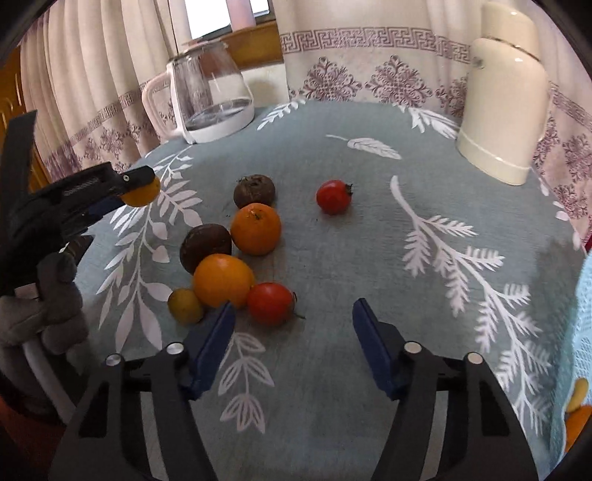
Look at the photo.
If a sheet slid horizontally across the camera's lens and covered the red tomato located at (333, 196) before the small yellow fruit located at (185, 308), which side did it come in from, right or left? right
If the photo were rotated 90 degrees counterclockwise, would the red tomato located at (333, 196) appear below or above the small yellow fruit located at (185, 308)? above
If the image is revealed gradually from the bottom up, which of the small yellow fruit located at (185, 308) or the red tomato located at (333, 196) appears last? the red tomato
